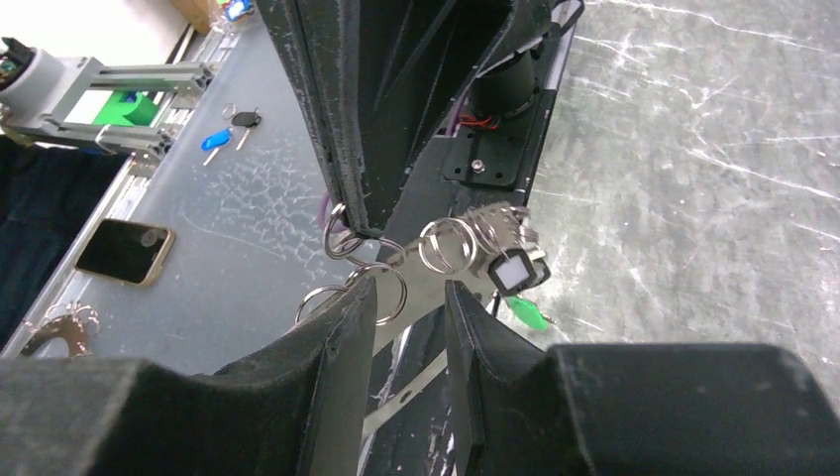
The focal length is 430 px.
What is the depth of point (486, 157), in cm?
39.9
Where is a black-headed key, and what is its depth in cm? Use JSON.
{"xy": [246, 119], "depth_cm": 55.4}
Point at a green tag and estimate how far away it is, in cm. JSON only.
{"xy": [523, 307], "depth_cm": 32.0}
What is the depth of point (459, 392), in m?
0.10
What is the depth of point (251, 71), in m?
0.61
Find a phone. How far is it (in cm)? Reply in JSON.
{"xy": [127, 250], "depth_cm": 51.5}
